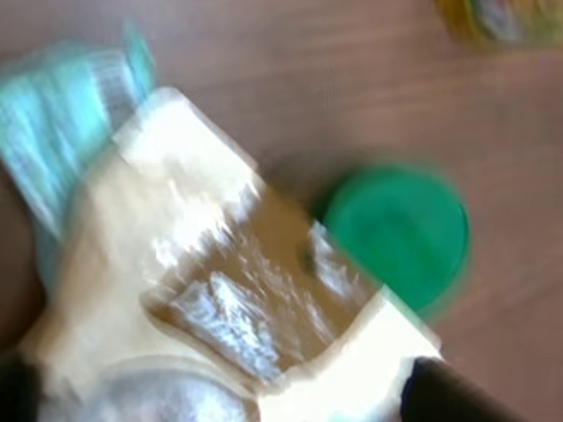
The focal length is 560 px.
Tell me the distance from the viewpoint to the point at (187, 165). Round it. Around 0.21 m.
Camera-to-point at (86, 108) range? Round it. Around 0.22 m.
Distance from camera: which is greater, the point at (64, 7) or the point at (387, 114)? The point at (387, 114).
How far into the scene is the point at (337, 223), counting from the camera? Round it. Around 0.21 m.
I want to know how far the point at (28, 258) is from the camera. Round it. Around 0.25 m.
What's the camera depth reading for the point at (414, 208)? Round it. Around 0.22 m.
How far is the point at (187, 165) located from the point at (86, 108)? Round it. Around 0.05 m.
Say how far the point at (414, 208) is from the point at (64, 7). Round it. Around 0.17 m.
